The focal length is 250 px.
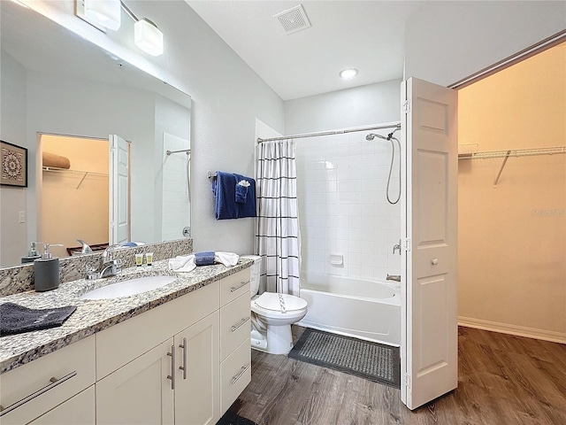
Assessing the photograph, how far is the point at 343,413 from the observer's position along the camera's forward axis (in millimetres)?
1497

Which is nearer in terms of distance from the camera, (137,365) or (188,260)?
(137,365)

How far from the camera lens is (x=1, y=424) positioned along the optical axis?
1.78ft

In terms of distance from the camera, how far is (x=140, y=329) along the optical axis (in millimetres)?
891

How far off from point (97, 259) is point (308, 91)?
2766mm

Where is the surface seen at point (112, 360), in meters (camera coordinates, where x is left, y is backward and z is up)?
(0.55, -0.80, -0.48)

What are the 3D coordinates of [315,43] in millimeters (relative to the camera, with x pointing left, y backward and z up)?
(-278, -2146, 1453)

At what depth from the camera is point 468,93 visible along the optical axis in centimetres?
256

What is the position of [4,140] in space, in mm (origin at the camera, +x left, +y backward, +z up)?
(1086, -972, 282)

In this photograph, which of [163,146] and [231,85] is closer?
[163,146]

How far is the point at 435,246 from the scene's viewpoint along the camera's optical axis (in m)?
1.58

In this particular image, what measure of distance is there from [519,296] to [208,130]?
128 inches

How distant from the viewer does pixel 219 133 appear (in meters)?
2.13

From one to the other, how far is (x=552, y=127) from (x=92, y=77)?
3545 millimetres

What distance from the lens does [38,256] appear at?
107 centimetres

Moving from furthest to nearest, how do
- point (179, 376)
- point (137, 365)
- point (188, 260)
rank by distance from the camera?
point (188, 260)
point (179, 376)
point (137, 365)

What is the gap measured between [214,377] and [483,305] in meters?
2.71

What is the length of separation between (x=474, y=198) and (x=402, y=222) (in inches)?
62.4

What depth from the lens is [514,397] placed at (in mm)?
1618

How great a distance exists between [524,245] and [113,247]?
3.39 m

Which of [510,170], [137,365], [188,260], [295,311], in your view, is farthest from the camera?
[510,170]

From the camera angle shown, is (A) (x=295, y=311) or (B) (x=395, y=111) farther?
(B) (x=395, y=111)

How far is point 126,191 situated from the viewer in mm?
1436
